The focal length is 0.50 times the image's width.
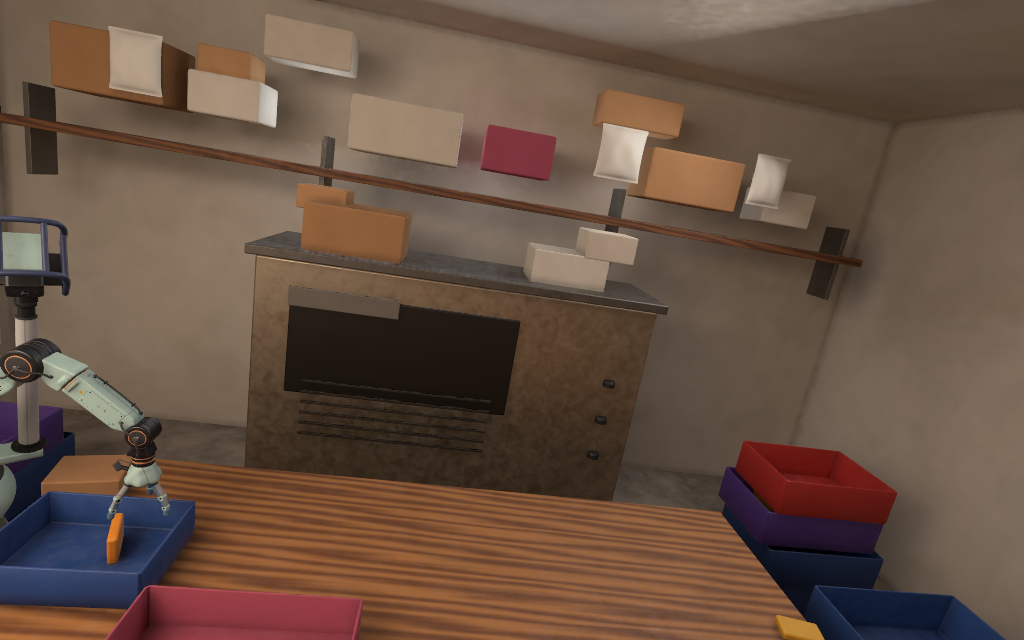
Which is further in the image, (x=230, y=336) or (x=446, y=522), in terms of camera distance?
(x=230, y=336)

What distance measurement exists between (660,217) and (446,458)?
232.7 cm

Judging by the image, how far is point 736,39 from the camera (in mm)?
2743

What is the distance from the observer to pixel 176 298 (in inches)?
146.62

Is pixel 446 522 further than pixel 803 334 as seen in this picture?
No

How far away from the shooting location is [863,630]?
2.344 meters

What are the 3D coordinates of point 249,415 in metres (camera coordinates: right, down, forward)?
(-1.390, 0.506, 2.803)

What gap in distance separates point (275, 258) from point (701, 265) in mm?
2987

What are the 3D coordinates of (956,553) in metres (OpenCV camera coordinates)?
(2.568, 1.349, 3.058)

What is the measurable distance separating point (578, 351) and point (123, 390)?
3.348 metres

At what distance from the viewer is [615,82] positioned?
3650 millimetres

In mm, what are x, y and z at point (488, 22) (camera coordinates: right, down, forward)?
(-141, -1789, 3182)

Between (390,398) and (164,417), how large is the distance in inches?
88.02

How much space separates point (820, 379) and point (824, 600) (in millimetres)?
2506

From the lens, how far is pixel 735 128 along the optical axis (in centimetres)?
381.1

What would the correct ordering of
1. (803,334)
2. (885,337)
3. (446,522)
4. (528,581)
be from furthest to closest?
1. (803,334)
2. (885,337)
3. (446,522)
4. (528,581)

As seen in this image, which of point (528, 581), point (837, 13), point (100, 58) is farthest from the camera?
point (100, 58)

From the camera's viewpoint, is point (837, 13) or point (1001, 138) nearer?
point (837, 13)

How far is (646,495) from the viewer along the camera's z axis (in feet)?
13.236

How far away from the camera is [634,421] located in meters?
4.332

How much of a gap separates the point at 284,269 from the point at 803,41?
2802mm

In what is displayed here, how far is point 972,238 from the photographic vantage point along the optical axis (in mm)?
3221

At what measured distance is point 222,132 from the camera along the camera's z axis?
348.5cm
